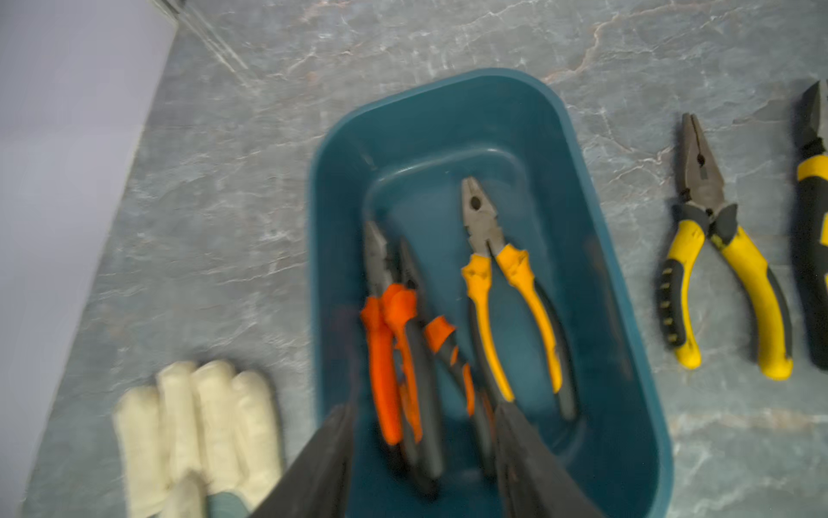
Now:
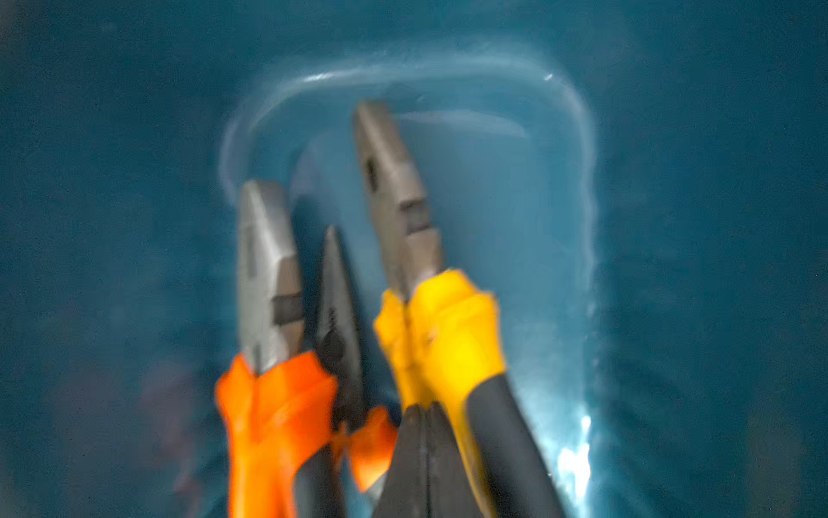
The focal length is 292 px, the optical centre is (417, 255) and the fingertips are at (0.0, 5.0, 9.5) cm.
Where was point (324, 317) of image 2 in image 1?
[404, 274]
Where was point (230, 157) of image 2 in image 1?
[363, 213]
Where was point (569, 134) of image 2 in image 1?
[515, 172]
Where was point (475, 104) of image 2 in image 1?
[475, 168]
